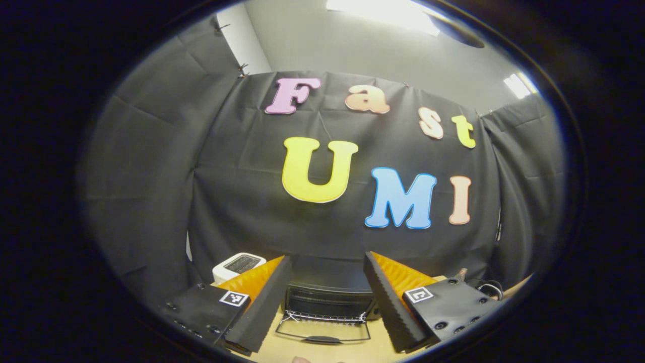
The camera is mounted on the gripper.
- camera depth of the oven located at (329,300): 427 mm.
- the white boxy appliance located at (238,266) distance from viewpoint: 426 mm.
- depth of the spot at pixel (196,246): 645 mm.
